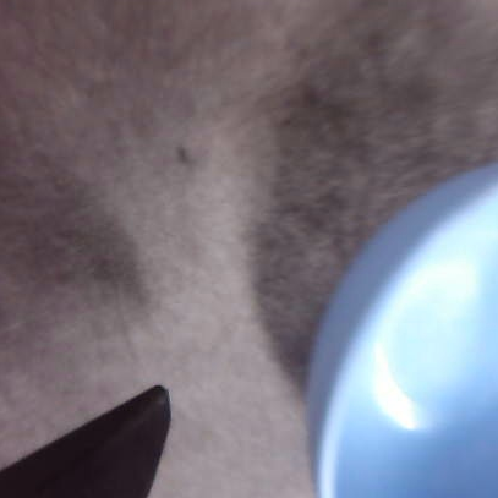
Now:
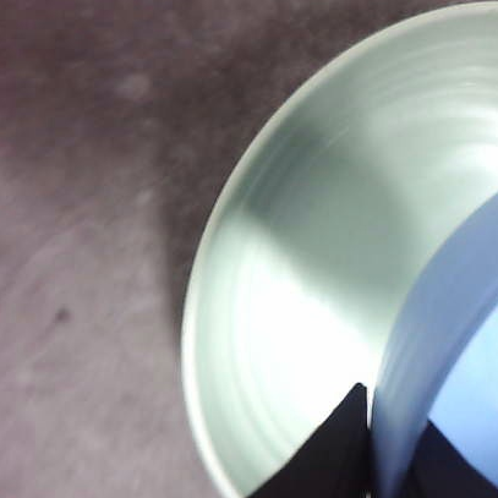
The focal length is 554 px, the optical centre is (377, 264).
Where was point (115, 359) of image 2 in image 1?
out of view
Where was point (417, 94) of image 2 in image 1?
out of view
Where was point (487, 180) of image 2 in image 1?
out of view
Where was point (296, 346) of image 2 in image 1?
out of view
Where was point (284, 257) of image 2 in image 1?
out of view
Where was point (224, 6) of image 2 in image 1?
out of view
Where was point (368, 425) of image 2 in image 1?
on the gripper
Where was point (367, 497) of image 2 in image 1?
on the gripper
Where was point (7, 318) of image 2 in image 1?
out of view
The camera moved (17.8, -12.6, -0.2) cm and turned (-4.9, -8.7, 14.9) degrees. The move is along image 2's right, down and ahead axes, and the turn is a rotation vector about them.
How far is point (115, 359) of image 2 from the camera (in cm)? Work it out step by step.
Match in image 1: out of view, so can't triangulate
Depth ≈ 17.5 cm
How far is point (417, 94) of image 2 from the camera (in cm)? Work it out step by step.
Match in image 1: out of view, so can't triangulate
Depth ≈ 17.8 cm
